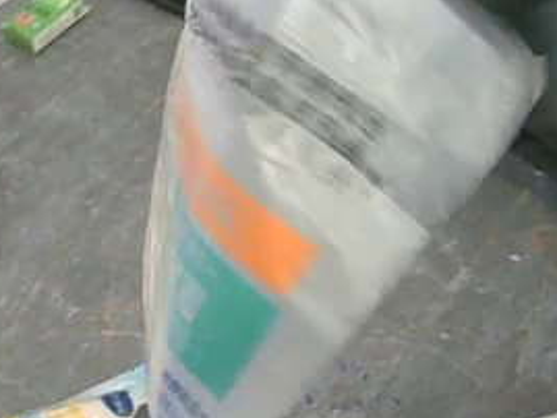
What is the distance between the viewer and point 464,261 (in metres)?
0.538

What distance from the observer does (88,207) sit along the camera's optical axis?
1.857ft

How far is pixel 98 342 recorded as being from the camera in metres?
0.497

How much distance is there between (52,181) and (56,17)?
154 millimetres

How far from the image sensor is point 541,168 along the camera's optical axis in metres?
0.579

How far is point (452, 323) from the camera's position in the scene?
507mm

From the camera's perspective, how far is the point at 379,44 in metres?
0.083

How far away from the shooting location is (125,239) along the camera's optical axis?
1.800 feet

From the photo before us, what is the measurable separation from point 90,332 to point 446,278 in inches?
8.20

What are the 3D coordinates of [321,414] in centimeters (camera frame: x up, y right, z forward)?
(-10.9, 2.2, 46.8)

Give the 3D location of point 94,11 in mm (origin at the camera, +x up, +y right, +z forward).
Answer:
(152, -144, 704)

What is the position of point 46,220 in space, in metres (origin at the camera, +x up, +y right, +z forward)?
(-0.007, -0.147, 0.559)

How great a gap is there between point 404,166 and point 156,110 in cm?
55.6

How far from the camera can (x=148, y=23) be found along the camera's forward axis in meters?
0.693

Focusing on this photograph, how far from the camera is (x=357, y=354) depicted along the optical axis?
1.620 feet

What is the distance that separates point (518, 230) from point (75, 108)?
0.307 meters
